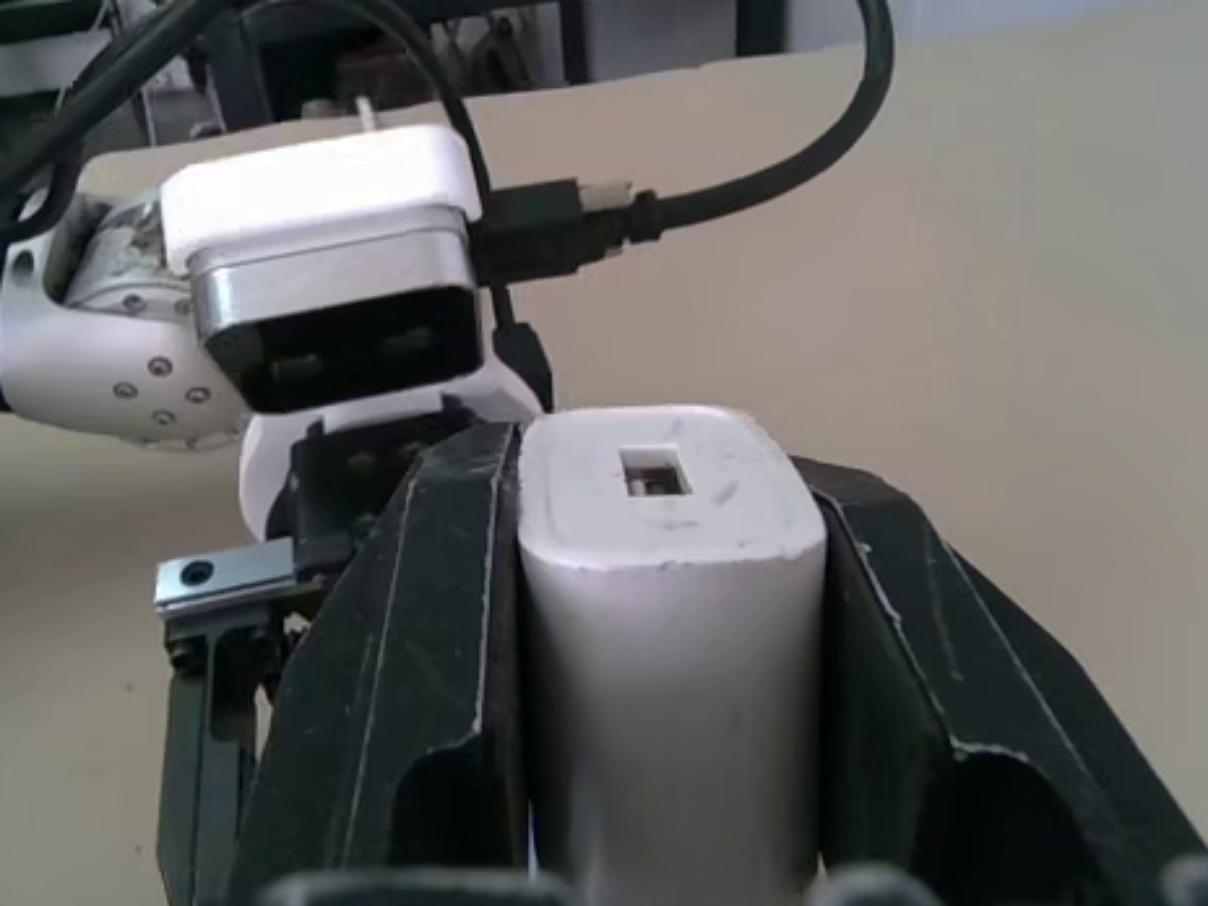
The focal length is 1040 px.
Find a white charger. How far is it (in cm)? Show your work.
Pixel: (670, 610)
Edge pixels: (534, 683), (818, 679)
Apparent span = √((818 - 534)² + (683 - 679)²) = 284 px
Real span ≈ 2.0 cm
Distance from the camera = focal length × real span / apparent span = 1040 × 2.0 / 284 = 7.3 cm
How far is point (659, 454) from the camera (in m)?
0.08
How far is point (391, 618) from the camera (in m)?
0.07
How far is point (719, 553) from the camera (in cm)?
7.0
